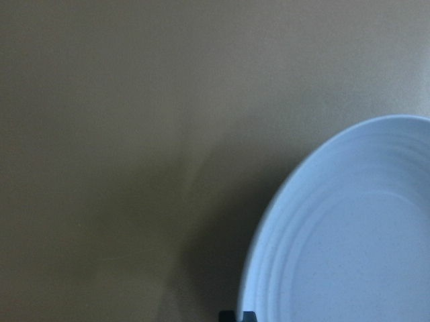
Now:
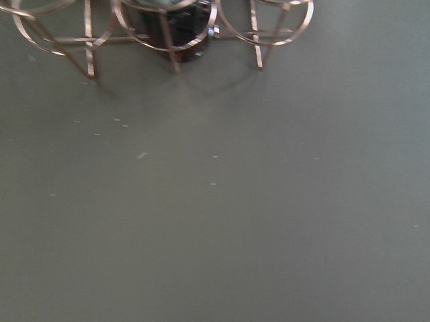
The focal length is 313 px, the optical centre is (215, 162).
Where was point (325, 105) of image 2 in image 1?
out of view
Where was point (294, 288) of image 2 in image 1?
out of view
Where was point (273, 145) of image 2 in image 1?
out of view
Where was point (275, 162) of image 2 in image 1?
out of view
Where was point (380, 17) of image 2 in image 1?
out of view
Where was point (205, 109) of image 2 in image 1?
out of view
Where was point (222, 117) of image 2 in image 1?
out of view
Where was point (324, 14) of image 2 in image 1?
out of view
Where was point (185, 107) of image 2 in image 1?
out of view
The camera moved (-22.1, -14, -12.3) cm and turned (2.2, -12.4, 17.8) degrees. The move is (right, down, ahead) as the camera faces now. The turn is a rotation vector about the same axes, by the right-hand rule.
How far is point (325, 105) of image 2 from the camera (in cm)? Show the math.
Same point in image 1: out of view, so can't triangulate
Depth ≈ 32.0 cm
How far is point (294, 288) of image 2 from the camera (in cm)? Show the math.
Same point in image 1: out of view, so can't triangulate
Depth ≈ 29.3 cm
